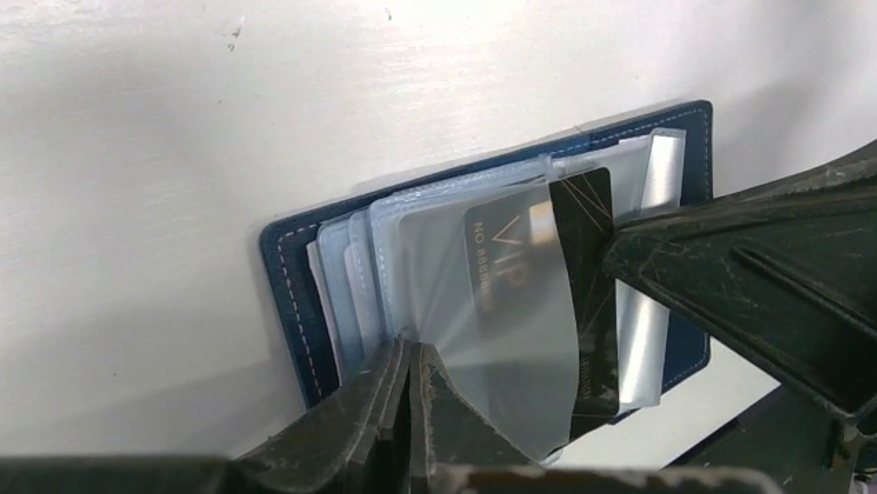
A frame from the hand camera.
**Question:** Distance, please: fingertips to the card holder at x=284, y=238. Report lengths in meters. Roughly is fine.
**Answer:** about 0.04 meters

